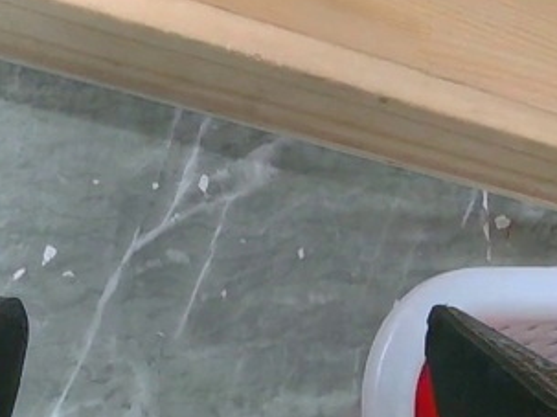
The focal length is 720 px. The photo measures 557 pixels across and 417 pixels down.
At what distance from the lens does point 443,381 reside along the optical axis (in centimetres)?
14.2

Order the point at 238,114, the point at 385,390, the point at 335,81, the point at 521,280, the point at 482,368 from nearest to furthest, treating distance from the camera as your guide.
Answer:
the point at 482,368 < the point at 385,390 < the point at 521,280 < the point at 335,81 < the point at 238,114

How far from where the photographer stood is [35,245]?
10.00 inches

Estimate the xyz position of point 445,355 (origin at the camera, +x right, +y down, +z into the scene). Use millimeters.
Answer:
(32, 29, 142)

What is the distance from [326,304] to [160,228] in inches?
2.90

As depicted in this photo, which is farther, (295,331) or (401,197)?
(401,197)

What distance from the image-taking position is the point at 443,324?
14.1 cm

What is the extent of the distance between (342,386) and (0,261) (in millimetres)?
139

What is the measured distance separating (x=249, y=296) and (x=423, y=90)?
0.102 metres

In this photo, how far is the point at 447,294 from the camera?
0.188m

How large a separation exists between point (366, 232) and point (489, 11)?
0.142 meters

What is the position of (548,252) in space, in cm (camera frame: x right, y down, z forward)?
(12.7, 2.1, 34.5)

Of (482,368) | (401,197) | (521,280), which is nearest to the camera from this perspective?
(482,368)

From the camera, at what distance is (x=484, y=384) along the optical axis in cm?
12.1

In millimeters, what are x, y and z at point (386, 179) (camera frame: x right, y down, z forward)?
(47, -13, 321)

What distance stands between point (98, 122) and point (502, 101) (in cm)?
15.8

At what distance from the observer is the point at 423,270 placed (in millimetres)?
316

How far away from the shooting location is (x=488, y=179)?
12.91 inches

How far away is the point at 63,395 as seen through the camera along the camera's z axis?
0.797ft

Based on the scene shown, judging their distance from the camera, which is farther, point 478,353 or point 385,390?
point 385,390

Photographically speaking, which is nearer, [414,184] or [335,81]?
[335,81]

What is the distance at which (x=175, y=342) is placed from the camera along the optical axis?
10.38 inches
